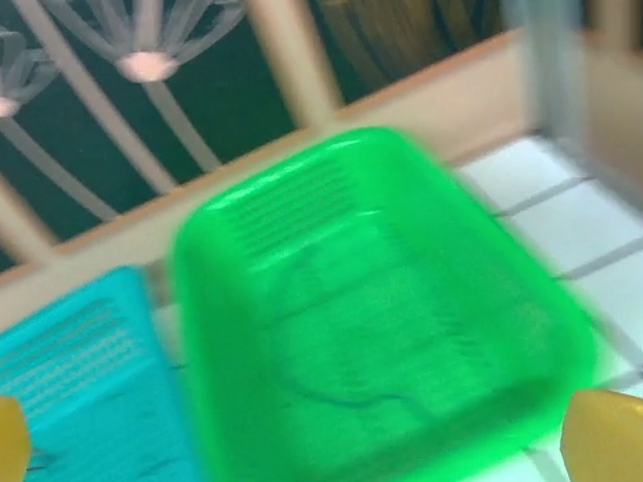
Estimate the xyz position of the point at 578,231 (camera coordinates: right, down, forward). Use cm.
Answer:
(24.2, -0.9, 53.3)

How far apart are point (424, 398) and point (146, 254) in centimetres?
36.0

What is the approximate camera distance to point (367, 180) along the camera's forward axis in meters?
0.602

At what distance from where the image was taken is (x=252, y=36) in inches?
20.60

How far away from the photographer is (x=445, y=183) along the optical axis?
47.9 cm

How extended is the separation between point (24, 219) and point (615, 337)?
0.569m

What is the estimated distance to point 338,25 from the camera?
54.2cm

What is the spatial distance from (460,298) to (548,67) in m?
0.295

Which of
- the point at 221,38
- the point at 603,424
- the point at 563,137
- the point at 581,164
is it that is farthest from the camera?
the point at 563,137

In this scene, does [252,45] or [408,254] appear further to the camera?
[408,254]

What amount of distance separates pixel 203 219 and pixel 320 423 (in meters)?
0.244

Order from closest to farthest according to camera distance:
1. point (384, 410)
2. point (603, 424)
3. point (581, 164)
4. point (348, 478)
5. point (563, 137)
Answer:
point (603, 424) < point (348, 478) < point (384, 410) < point (581, 164) < point (563, 137)

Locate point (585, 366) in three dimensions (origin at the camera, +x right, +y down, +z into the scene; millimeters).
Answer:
(151, 72, 327)

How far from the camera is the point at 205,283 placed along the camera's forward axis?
1.752 feet

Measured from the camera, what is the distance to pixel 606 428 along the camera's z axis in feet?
0.280

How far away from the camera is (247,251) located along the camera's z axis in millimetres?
609

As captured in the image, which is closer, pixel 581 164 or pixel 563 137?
pixel 581 164

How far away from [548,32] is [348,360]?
0.399m

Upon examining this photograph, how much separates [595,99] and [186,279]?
46.2 centimetres

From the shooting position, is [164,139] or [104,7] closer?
[104,7]

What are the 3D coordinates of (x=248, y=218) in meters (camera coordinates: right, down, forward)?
(-0.080, -0.025, 0.595)

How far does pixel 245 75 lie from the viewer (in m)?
0.544

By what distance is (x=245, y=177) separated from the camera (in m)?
0.608
